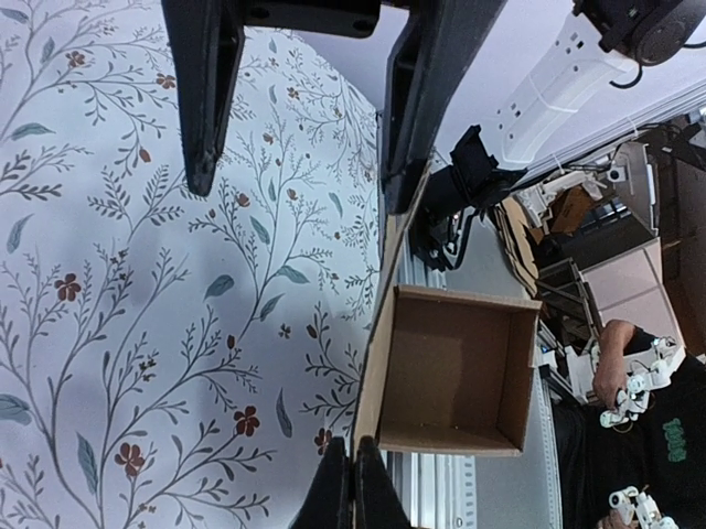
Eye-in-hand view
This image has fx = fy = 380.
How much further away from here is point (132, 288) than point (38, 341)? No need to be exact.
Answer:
roughly 49 millimetres
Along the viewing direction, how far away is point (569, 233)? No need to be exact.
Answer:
roughly 3986 millimetres
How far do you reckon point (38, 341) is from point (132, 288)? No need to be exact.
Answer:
roughly 60 millimetres
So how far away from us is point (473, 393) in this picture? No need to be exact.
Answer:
roughly 269 millimetres
